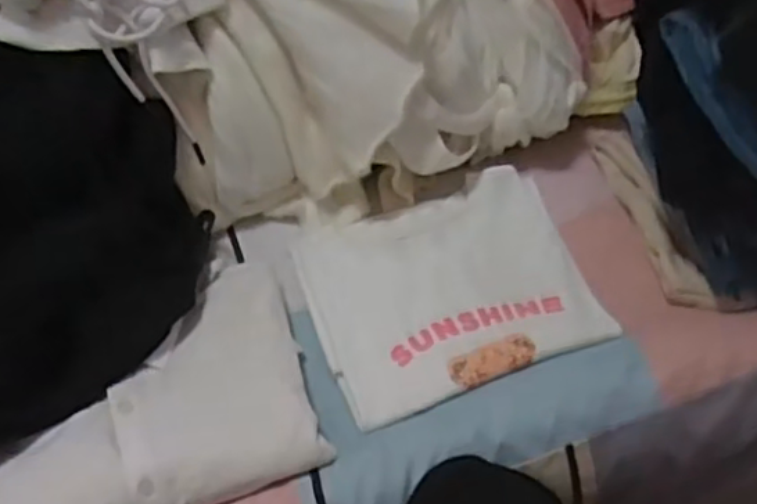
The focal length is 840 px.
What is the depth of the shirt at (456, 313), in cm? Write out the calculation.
Edge pixels: (318, 338), (566, 244)
True size ≈ 24.3 cm
Apparent size = √((566 − 318)² + (338 − 244)²) = 265 px
Distance = focal length × true size ÷ apparent size = 840 × 24.3 ÷ 265 = 77.0 cm
